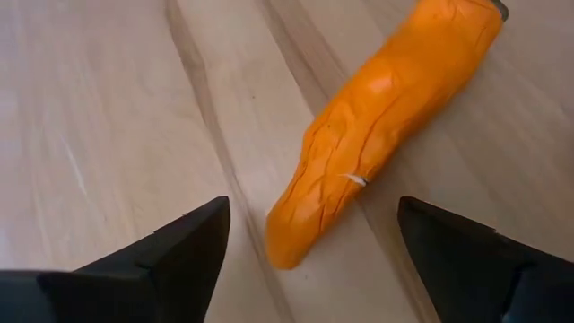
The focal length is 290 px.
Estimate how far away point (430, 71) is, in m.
0.10
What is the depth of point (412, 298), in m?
0.11
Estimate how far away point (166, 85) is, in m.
0.15
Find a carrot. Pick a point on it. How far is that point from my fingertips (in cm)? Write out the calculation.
Where the fingertips would meet: pixel (316, 215), depth ≈ 11.0 cm
Carrot: pixel (401, 88), depth ≈ 9.5 cm
Ahead = object depth − fingertip depth = 9.5 − 11.0 = -1.5 cm
Right of the fingertips ≈ 2.7 cm
Down from the fingertips ≈ -4.4 cm
Distance = √(ahead² + right² + down²) = √((-1.5)² + 2.7² + (-4.4)²) = 5.4 cm
